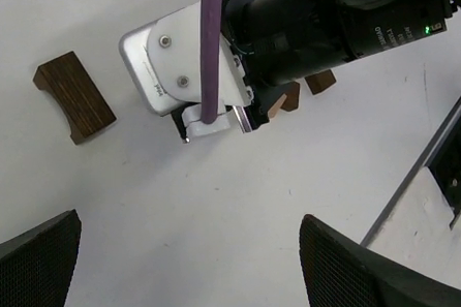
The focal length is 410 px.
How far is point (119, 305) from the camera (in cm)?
31.8
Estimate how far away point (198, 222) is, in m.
0.363
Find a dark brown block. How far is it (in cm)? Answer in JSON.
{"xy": [63, 78], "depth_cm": 29.0}
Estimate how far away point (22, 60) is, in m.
0.305
